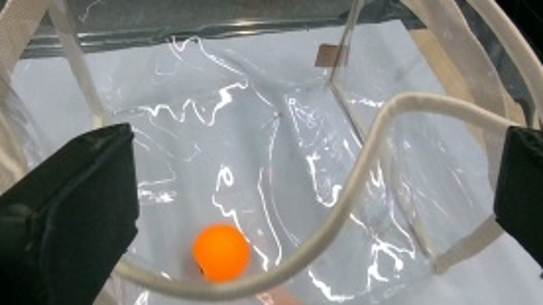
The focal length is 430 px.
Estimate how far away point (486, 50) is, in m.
0.234
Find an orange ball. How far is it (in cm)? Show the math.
Pixel: (221, 246)
Edges: (193, 252), (248, 252)
Size in the image = 248 - 193 = 55 px
Physical size: about 3.8 cm
Depth = focal length * physical size / size in the image = 430 * 3.8 / 55 = 29.7 cm
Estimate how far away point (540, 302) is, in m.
0.331
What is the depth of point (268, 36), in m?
0.459
